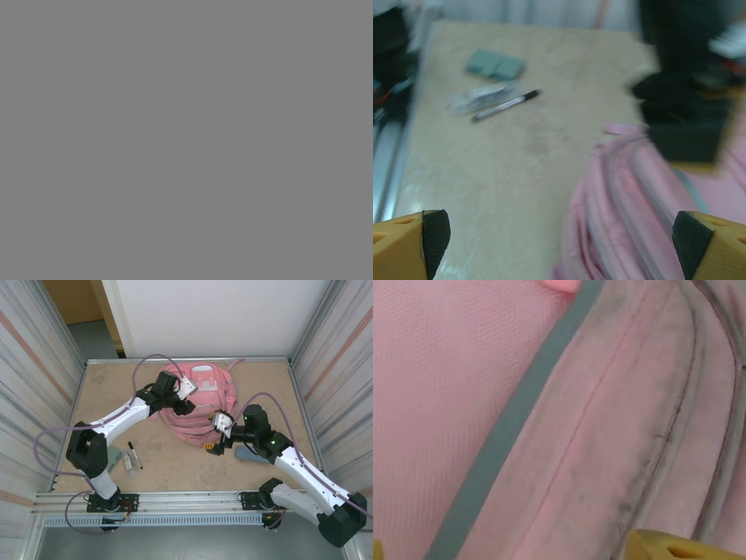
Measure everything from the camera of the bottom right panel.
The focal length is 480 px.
(1) I want to know how far the soft pink backpack at (379, 408) is from the camera.
[A] 0.110 m
[B] 0.308 m
[C] 0.184 m
[D] 0.515 m
Solution: [C] 0.184 m
(2) Camera distance of the spot at pixel (531, 487)?
[A] 0.090 m
[B] 0.183 m
Solution: [B] 0.183 m
(3) Which is further off, the spot at pixel (394, 403) or the spot at pixel (648, 553)?
[A] the spot at pixel (394, 403)
[B] the spot at pixel (648, 553)
Solution: [A] the spot at pixel (394, 403)
